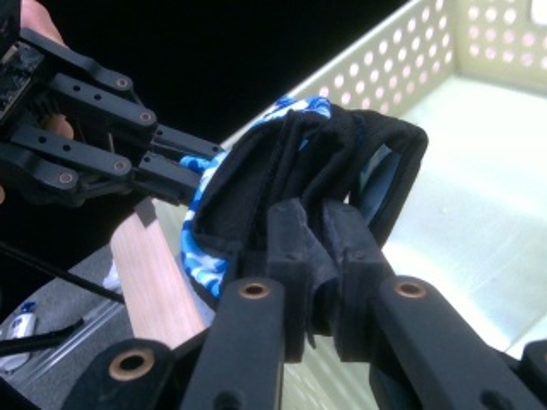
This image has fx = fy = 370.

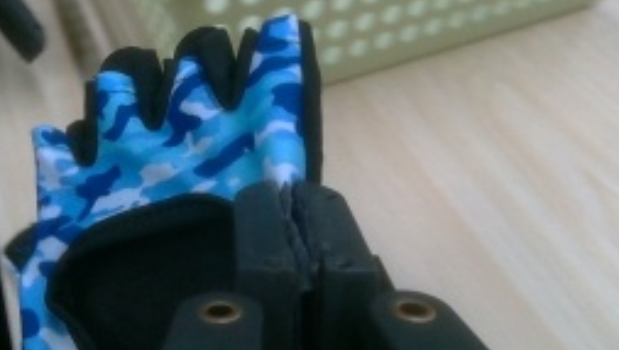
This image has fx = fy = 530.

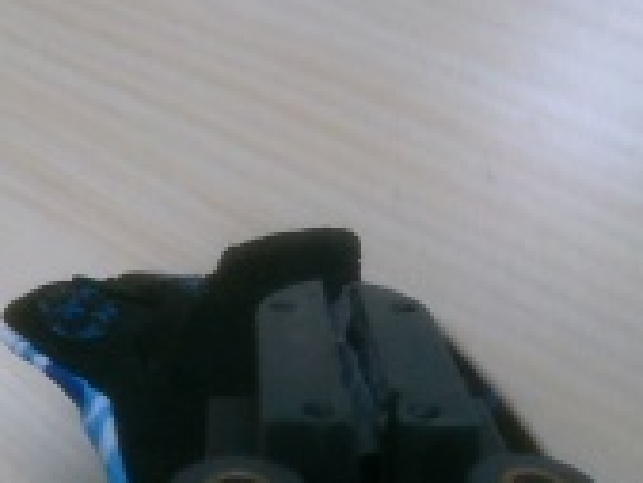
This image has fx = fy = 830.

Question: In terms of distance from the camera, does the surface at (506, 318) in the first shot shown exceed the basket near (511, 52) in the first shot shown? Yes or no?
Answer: No

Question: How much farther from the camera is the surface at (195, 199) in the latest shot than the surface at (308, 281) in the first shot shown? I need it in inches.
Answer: 5.4

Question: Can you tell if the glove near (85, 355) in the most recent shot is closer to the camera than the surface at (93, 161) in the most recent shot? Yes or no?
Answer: Yes

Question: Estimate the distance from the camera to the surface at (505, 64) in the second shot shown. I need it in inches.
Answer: 12.3

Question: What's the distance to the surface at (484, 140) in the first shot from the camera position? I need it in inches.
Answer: 10.6

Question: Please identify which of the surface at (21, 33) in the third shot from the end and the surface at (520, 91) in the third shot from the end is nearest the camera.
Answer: surface at (21, 33) in the third shot from the end

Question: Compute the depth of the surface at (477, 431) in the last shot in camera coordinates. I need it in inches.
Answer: 3.1

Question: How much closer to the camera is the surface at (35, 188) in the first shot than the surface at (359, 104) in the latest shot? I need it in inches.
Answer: 3.1

